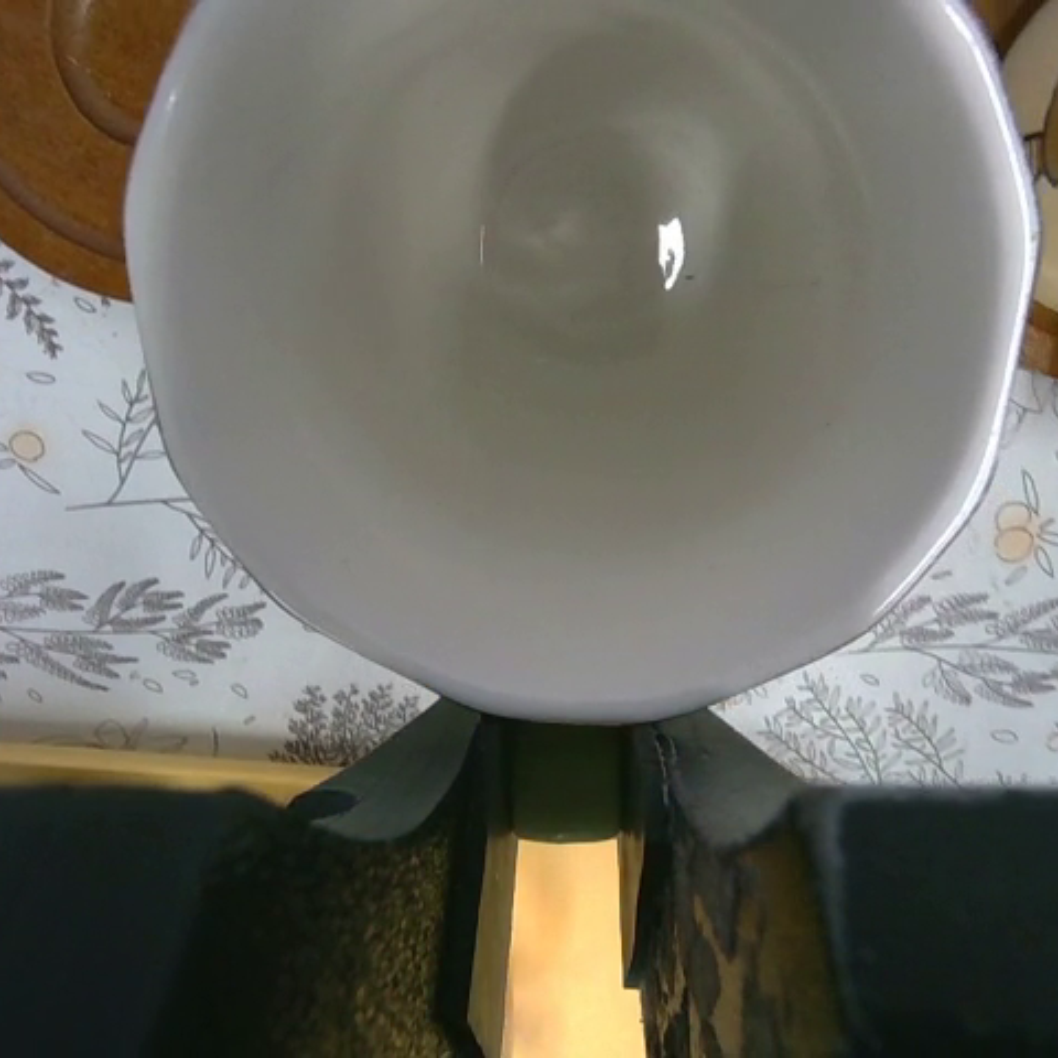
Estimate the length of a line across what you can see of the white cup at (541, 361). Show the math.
Physical size ≈ 7.9 cm
Opposite edges: (148, 361), (1012, 361)
Apparent size = 1012 − 148 = 864 px
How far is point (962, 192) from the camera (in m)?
0.076
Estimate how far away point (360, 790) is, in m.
0.079
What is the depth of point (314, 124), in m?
0.075
